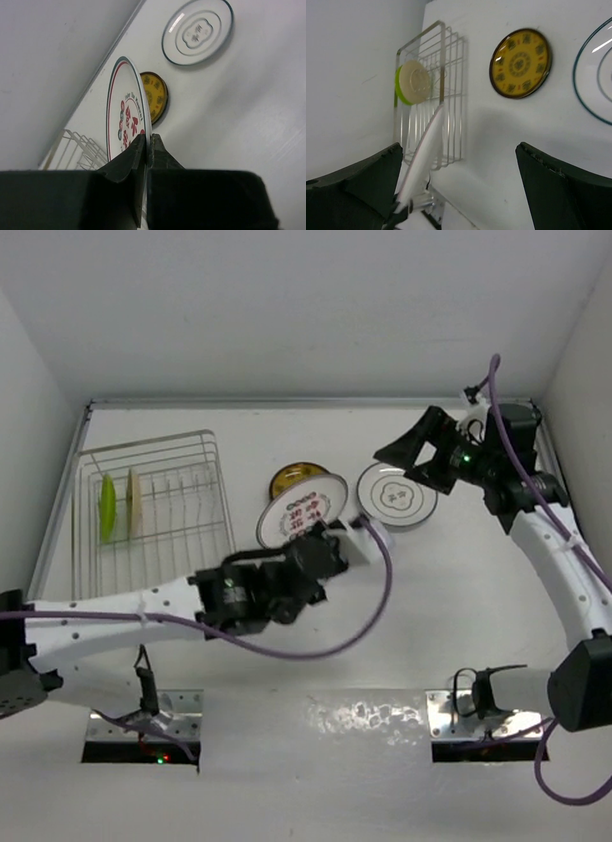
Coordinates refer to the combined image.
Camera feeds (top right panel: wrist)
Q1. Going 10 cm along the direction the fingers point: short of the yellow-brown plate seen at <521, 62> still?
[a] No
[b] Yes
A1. [b]

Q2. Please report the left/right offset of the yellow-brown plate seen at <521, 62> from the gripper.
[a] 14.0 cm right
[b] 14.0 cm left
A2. [a]

